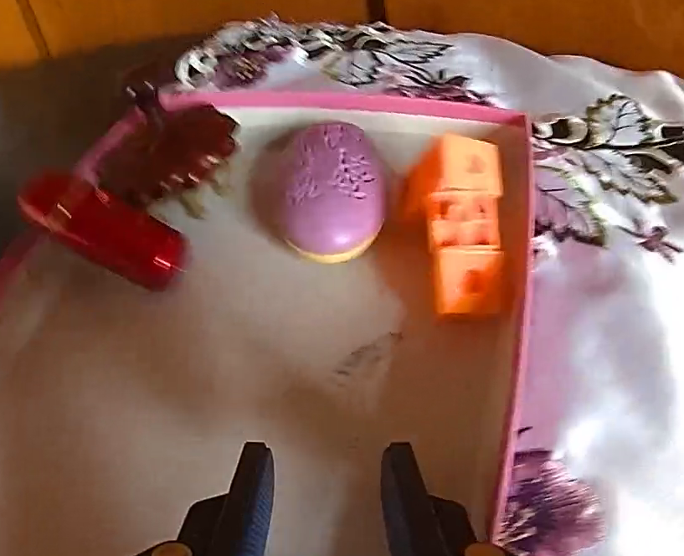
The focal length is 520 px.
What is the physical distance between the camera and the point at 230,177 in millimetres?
227

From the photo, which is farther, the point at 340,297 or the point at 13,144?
the point at 13,144

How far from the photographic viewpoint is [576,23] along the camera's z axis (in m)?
0.330

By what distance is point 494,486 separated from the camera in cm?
12.7

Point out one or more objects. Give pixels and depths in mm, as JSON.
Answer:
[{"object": "red cylinder", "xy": [103, 229], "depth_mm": 179}, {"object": "embroidered white cloth", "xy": [671, 365], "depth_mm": 147}]

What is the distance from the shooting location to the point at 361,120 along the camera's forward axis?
221 mm

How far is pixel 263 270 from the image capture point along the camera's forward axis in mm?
190

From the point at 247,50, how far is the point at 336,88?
10.2 cm

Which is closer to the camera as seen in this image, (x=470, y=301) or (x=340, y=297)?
(x=470, y=301)

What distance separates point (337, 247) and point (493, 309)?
55 mm

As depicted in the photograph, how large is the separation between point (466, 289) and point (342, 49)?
229mm

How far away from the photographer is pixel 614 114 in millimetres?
243

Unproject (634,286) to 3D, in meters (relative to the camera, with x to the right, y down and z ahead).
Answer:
(0.107, 0.001, 0.168)

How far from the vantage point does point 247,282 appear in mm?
187

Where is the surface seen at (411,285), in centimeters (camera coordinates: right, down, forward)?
(2.4, 0.3, 17.7)

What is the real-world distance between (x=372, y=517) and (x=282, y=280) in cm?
9.1

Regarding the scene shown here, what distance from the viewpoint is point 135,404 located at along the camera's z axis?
0.519ft
